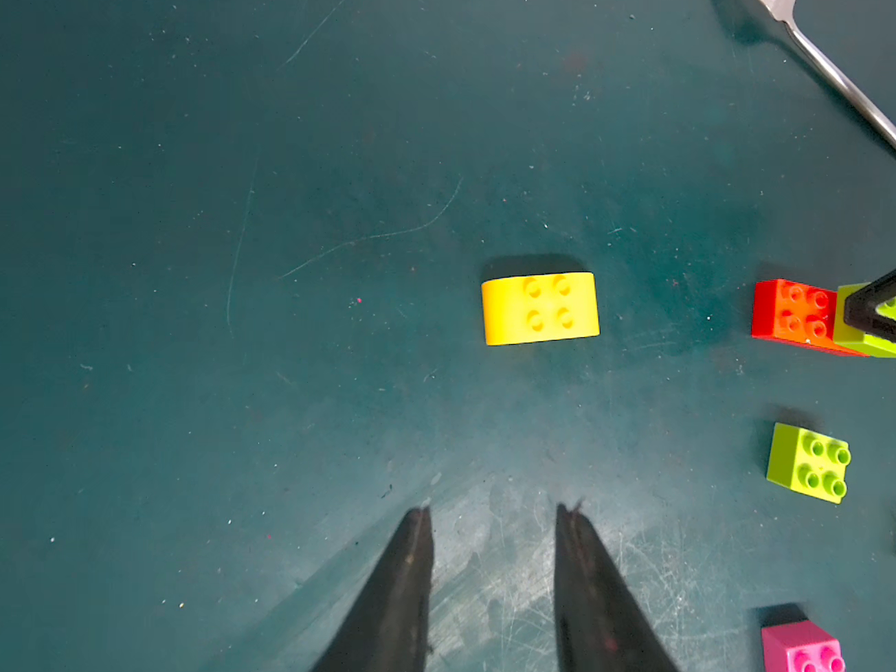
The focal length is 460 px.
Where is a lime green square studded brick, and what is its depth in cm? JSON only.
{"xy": [810, 459], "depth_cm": 25.3}
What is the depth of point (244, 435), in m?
0.224
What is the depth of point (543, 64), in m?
0.276
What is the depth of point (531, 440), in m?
0.247
